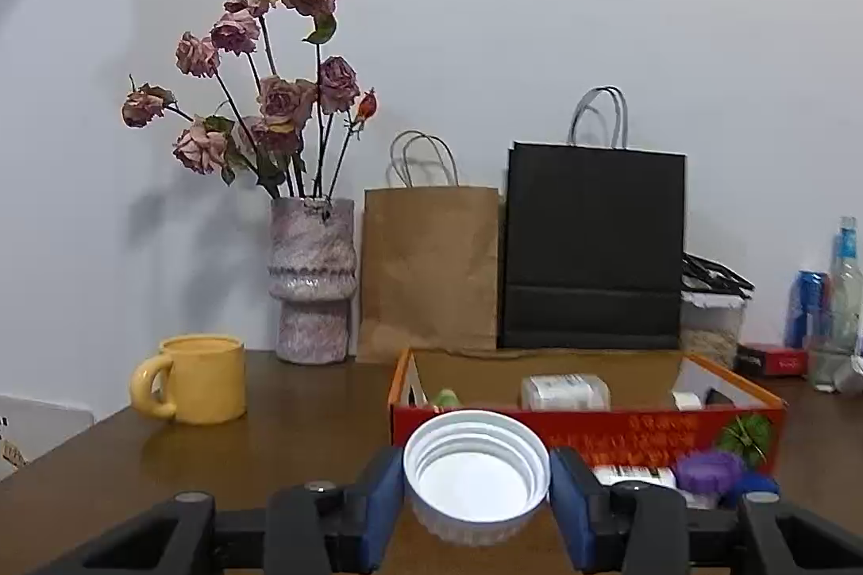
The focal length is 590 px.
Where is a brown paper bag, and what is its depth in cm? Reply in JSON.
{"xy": [431, 241], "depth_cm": 85.4}
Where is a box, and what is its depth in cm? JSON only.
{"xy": [642, 431], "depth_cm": 43.9}
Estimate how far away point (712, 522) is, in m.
0.10
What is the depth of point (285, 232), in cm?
79.3
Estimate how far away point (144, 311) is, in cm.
93.7
